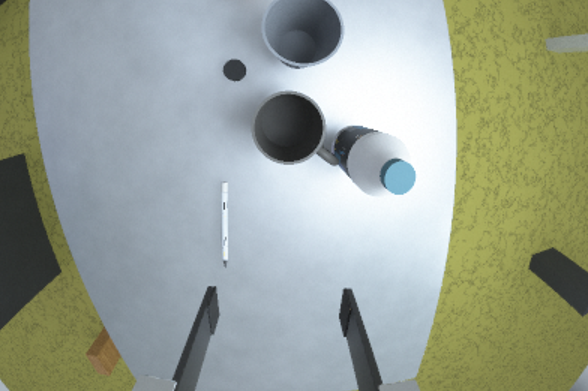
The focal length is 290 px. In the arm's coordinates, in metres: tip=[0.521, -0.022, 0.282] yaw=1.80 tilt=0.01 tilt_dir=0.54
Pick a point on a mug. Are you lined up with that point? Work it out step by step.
Mug: at (290, 129)
Going straight down, the gripper lands at: (280, 171)
Offset right in the image ≈ 0.013 m
Offset up in the image ≈ 0.059 m
Image right, in the arm's axes = (cos(yaw), sin(yaw)) = (cos(1.80), sin(1.80)) = (-0.227, 0.974)
Image up, in the arm's axes = (-sin(yaw), cos(yaw)) = (-0.974, -0.227)
Move = offset right · image right + offset up · image up = 0.013 · (-0.227, 0.974) + 0.059 · (-0.974, -0.227) = (-0.060, -0.001) m
Goal = tip + move = (0.521, -0.022) + (-0.060, -0.001) = (0.461, -0.023) m
Length of the move = √((-0.060)² + (-0.001)²) = 0.060 m
Lined up (within 0.02 m)? 0.060 ≥ 0.02, so no
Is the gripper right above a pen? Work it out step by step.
Pen: at (224, 220)
Going straight down, the gripper lands at: (280, 171)
Offset right in the image ≈ -0.081 m
Offset up in the image ≈ -0.070 m
Image right, in the arm's axes = (cos(yaw), sin(yaw)) = (cos(1.80), sin(1.80)) = (-0.227, 0.974)
Image up, in the arm's axes = (-sin(yaw), cos(yaw)) = (-0.974, -0.227)
Move = offset right · image right + offset up · image up = -0.081 · (-0.227, 0.974) + (-0.070) · (-0.974, -0.227) = (0.087, -0.063) m
Goal = tip + move = (0.521, -0.022) + (0.087, -0.063) = (0.608, -0.085) m
Length of the move = √(0.087² + (-0.063)²) = 0.107 m
Lined up (within 0.02 m)? 0.107 ≥ 0.02, so no
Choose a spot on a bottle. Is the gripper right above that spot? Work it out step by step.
Bottle: at (374, 161)
Going straight down, the gripper lands at: (280, 171)
Offset right in the image ≈ 0.086 m
Offset up in the image ≈ 0.044 m
Image right, in the arm's axes = (cos(yaw), sin(yaw)) = (cos(1.80), sin(1.80)) = (-0.227, 0.974)
Image up, in the arm's axes = (-sin(yaw), cos(yaw)) = (-0.974, -0.227)
Move = offset right · image right + offset up · image up = 0.086 · (-0.227, 0.974) + 0.044 · (-0.974, -0.227) = (-0.062, 0.074) m
Goal = tip + move = (0.521, -0.022) + (-0.062, 0.074) = (0.459, 0.052) m
Length of the move = √((-0.062)² + 0.074²) = 0.097 m
Lined up (within 0.02 m)? 0.097 ≥ 0.02, so no
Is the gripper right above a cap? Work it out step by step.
Cap: at (234, 69)
Going straight down, the gripper lands at: (280, 171)
Offset right in the image ≈ -0.058 m
Offset up in the image ≈ 0.138 m
Image right, in the arm's axes = (cos(yaw), sin(yaw)) = (cos(1.80), sin(1.80)) = (-0.227, 0.974)
Image up, in the arm's axes = (-sin(yaw), cos(yaw)) = (-0.974, -0.227)
Move = offset right · image right + offset up · image up = -0.058 · (-0.227, 0.974) + 0.138 · (-0.974, -0.227) = (-0.121, -0.088) m
Goal = tip + move = (0.521, -0.022) + (-0.121, -0.088) = (0.400, -0.110) m
Length of the move = √((-0.121)² + (-0.088)²) = 0.150 m
Lined up (within 0.02 m)? 0.150 ≥ 0.02, so no
